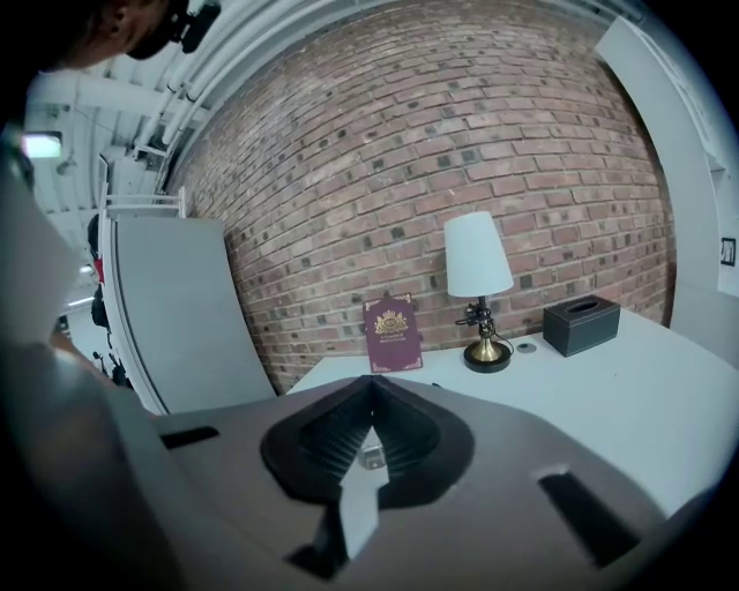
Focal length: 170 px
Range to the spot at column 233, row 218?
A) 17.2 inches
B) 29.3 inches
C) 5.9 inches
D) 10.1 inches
B) 29.3 inches
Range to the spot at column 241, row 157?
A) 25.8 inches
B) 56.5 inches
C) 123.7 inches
A) 25.8 inches
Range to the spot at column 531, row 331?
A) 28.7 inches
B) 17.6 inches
B) 17.6 inches
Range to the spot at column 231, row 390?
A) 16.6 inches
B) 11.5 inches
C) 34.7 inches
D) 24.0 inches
D) 24.0 inches
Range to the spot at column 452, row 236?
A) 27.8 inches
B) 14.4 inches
B) 14.4 inches
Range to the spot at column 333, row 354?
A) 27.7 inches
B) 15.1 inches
A) 27.7 inches
